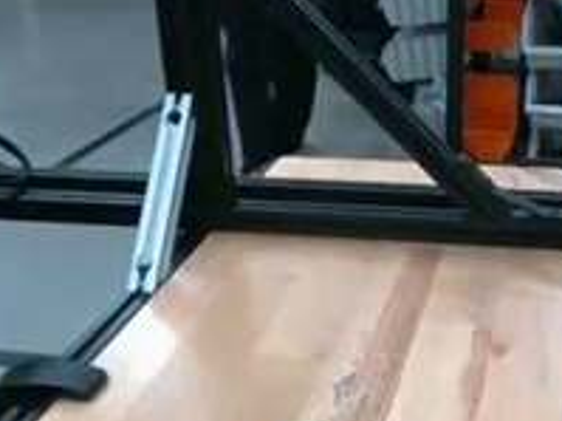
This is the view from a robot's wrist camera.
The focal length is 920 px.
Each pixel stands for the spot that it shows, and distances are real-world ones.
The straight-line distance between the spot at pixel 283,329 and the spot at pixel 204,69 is 21 cm.
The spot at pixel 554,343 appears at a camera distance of 54 cm.
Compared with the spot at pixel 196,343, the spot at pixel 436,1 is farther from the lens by 211 cm.
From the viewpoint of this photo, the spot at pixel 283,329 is 58 cm away.
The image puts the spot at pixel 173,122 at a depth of 70 cm.
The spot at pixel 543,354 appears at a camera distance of 53 cm.
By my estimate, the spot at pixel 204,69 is 69 cm from the camera.
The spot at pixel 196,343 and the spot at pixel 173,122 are 19 cm apart.
